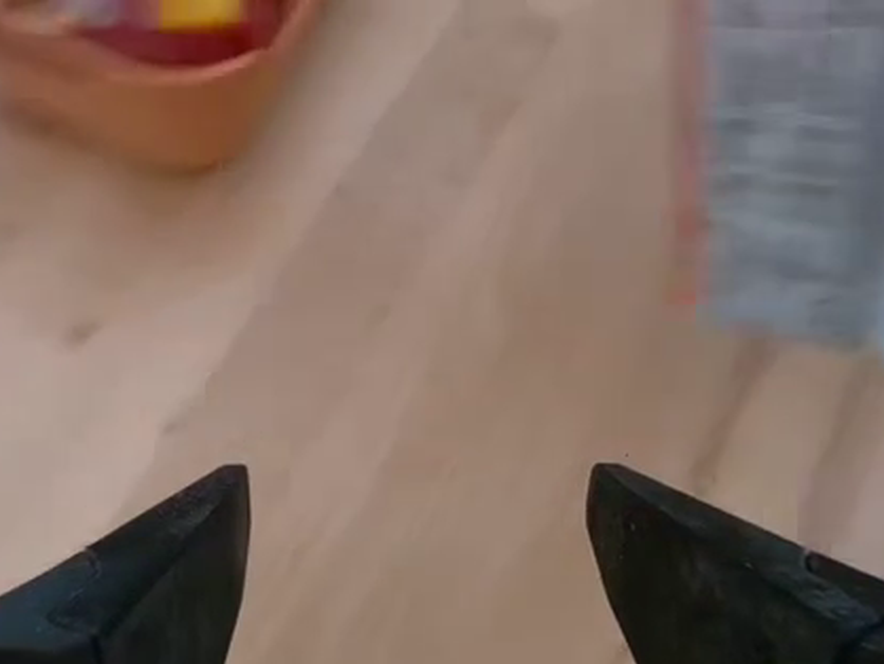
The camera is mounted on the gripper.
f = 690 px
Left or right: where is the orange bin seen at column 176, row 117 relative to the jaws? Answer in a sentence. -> I'm going with left.
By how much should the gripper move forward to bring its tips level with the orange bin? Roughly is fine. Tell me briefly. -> 151 mm ahead.
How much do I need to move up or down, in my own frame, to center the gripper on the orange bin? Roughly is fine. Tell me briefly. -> 62 mm up in the tool frame.
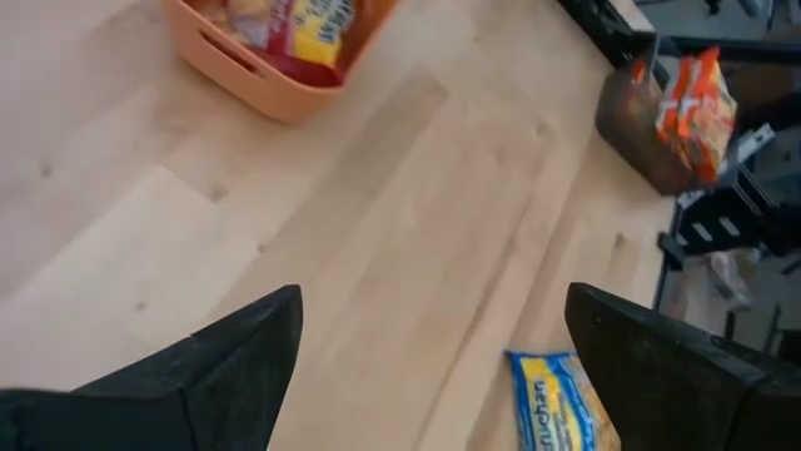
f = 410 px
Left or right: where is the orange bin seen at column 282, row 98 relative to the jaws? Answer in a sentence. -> I'm going with left.
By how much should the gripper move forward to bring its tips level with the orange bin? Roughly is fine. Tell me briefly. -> 203 mm ahead.
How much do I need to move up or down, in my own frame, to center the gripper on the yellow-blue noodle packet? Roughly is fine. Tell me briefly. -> 231 mm down in the tool frame.
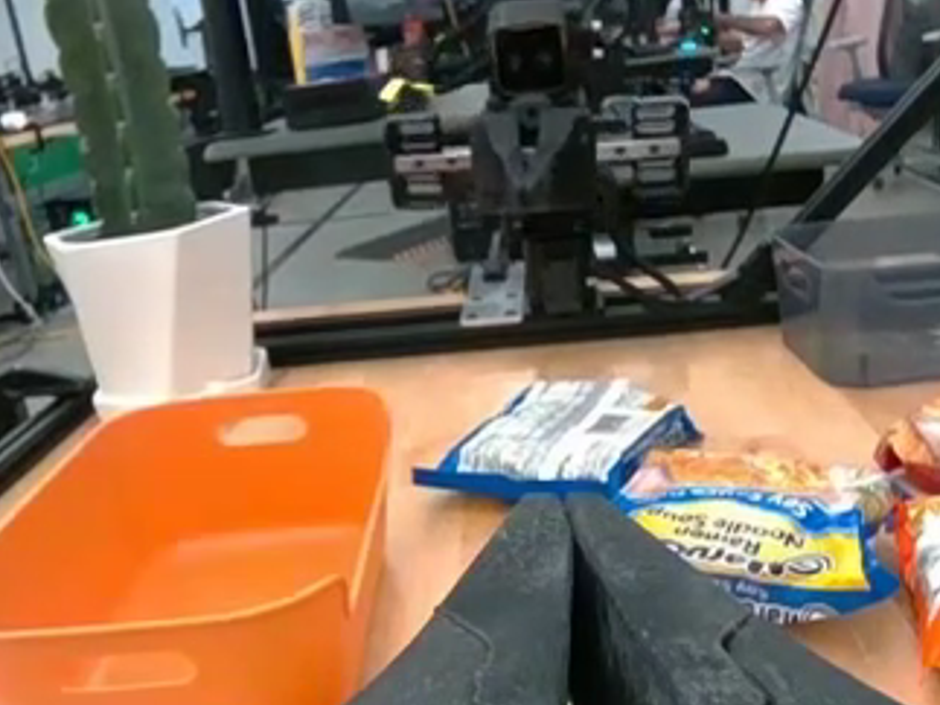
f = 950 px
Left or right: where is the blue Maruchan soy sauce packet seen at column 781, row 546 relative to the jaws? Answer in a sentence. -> I'm going with right.
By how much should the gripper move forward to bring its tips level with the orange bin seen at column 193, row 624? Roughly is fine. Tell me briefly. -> 152 mm ahead.
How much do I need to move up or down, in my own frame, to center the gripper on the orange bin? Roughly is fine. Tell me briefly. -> 114 mm down in the tool frame.
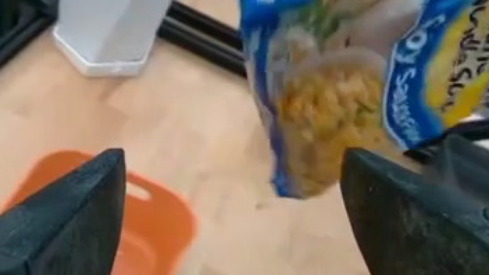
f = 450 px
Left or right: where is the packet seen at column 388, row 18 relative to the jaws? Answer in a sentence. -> I'm going with right.
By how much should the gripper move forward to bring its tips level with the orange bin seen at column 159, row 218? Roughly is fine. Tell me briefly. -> 244 mm ahead.
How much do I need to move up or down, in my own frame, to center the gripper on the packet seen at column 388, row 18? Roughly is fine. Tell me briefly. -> 31 mm up in the tool frame.
